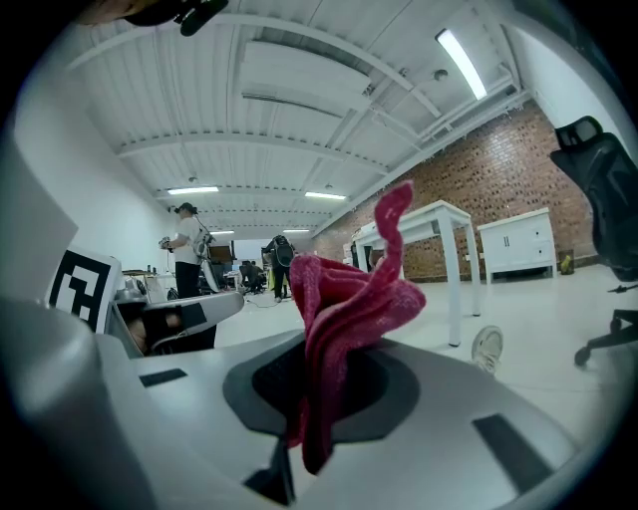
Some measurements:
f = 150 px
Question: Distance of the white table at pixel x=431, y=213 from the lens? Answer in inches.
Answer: 27.1 in

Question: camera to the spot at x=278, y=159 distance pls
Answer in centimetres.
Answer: 276.7 cm

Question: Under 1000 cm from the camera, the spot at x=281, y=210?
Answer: yes

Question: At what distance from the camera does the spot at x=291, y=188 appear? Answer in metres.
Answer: 3.952 m

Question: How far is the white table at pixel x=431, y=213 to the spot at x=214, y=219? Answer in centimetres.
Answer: 631.8 cm

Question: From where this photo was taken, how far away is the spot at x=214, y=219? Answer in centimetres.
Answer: 485.1 cm

